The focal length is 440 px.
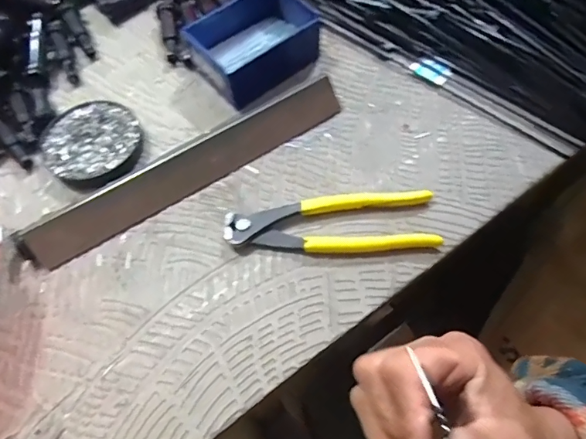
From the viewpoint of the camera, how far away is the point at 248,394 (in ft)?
0.990

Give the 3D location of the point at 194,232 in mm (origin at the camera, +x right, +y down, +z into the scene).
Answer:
(-80, 10, 361)

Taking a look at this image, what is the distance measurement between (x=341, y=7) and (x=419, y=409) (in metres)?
0.419

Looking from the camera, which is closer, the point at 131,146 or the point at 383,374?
the point at 383,374

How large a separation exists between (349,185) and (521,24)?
0.215m

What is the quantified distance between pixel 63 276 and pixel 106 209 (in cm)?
6.4

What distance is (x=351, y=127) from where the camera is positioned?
0.404m

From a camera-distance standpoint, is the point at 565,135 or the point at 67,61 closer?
the point at 565,135

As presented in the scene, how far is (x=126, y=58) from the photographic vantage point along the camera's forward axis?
462 millimetres

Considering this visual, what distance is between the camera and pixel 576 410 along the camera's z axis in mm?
253

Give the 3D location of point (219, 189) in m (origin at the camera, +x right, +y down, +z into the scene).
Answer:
(-0.062, -0.025, 0.377)

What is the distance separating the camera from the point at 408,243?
33.6 cm

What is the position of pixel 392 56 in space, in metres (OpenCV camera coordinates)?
(0.099, -0.163, 0.441)

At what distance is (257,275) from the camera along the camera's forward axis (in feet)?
1.116

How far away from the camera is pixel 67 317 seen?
0.334 meters

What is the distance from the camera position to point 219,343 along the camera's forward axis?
31.8 cm

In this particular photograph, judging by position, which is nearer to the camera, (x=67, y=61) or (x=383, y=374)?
(x=383, y=374)

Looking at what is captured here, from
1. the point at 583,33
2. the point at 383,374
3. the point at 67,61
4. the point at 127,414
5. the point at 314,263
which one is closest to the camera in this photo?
the point at 383,374

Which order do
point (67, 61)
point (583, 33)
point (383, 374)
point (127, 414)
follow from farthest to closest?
point (67, 61), point (583, 33), point (127, 414), point (383, 374)

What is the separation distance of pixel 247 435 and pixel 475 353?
749 millimetres

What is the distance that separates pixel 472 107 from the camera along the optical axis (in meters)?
0.408

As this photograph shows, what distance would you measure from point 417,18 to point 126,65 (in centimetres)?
29.7

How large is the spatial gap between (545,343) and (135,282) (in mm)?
655
